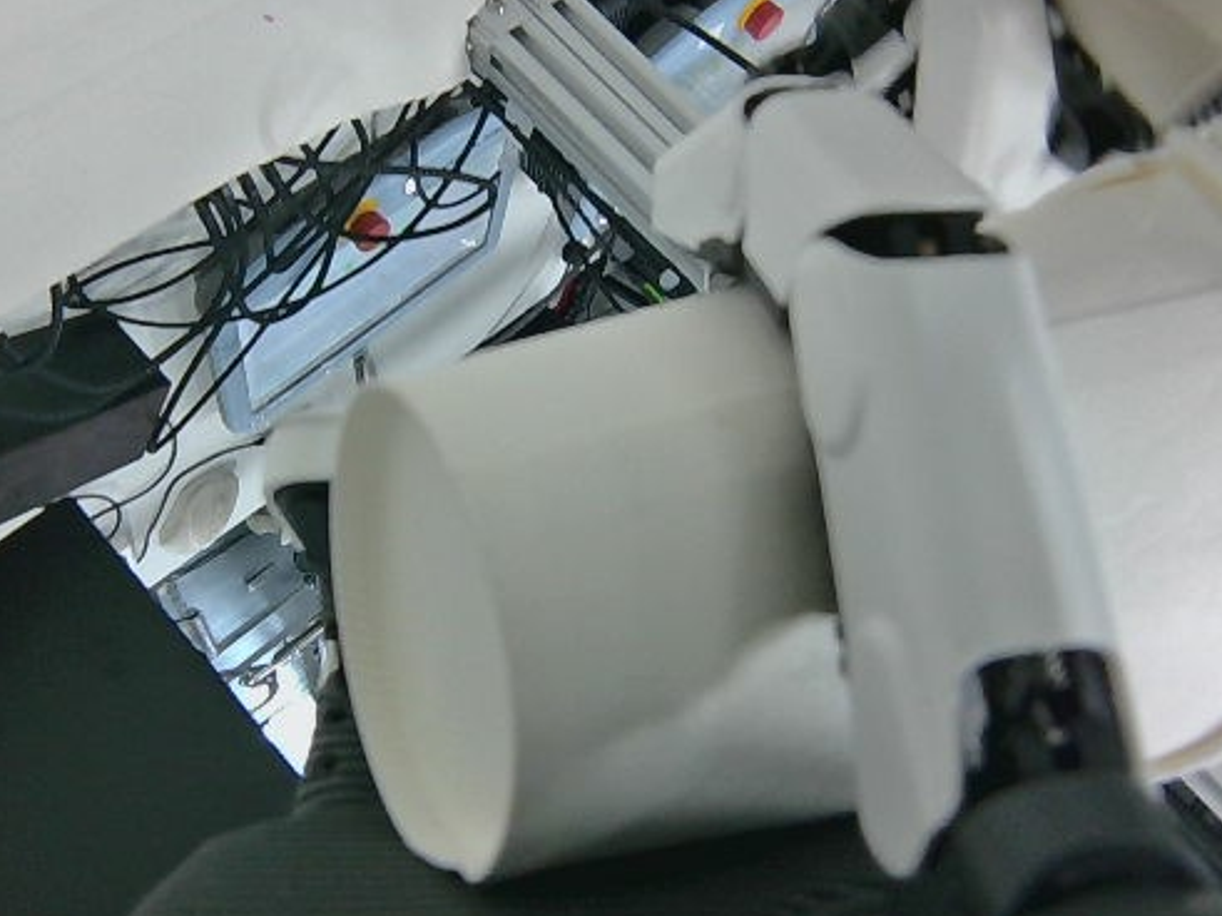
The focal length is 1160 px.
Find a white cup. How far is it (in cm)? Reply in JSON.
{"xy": [571, 581], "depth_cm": 8.7}
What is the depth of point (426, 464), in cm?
9.4
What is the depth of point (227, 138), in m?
0.545
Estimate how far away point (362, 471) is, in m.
0.106
